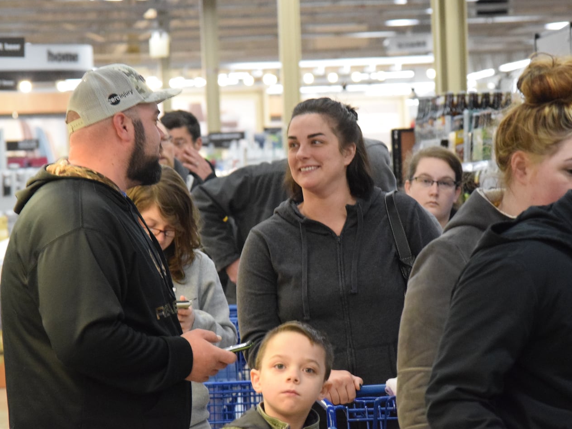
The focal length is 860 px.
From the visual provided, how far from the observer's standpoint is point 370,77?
30.1 metres

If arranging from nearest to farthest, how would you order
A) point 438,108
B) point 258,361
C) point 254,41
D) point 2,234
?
point 258,361, point 438,108, point 2,234, point 254,41

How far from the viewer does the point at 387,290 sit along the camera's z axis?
2894 mm

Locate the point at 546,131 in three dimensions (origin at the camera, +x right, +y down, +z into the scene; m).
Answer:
(0.62, -0.20, 2.03)

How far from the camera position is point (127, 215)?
2241 mm

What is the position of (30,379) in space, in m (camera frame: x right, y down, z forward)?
(-0.63, 0.41, 2.12)

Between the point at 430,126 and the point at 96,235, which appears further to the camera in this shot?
the point at 430,126

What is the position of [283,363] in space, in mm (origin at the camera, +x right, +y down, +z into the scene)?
(-8, 449, 2576)

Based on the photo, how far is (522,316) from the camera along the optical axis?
161 cm

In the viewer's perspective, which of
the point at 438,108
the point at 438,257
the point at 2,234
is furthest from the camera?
the point at 2,234

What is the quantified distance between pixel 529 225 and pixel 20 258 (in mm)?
1218

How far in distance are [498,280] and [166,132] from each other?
427 cm

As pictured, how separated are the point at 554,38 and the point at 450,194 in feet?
9.20

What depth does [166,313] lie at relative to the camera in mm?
2250

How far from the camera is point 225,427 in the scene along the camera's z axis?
8.17 ft

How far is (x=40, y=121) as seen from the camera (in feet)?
100.0

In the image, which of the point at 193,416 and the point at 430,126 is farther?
the point at 430,126

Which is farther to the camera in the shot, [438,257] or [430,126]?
[430,126]

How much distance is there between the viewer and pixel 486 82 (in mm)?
28955

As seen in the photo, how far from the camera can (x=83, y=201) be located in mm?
2097

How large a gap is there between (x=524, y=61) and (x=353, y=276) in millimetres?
18967

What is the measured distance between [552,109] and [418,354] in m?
0.67

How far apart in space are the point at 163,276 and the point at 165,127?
12.5ft
